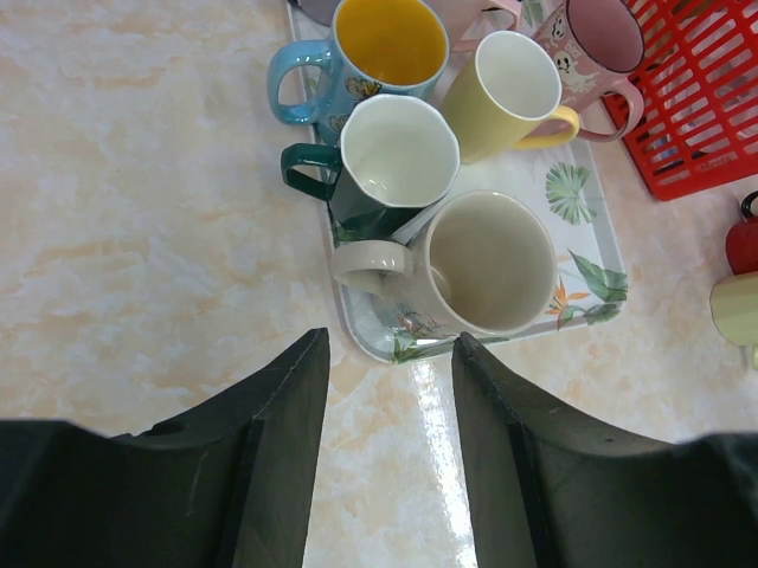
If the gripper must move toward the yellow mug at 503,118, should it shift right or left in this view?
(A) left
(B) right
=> B
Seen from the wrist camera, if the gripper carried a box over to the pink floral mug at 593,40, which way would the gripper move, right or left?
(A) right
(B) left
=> A
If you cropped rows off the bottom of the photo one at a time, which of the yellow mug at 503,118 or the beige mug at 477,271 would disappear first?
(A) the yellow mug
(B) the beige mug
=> B
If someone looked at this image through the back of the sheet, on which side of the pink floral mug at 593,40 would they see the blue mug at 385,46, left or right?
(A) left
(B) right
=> B
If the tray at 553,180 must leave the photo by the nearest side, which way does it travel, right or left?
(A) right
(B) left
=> A
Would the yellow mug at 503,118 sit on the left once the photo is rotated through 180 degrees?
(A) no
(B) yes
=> B
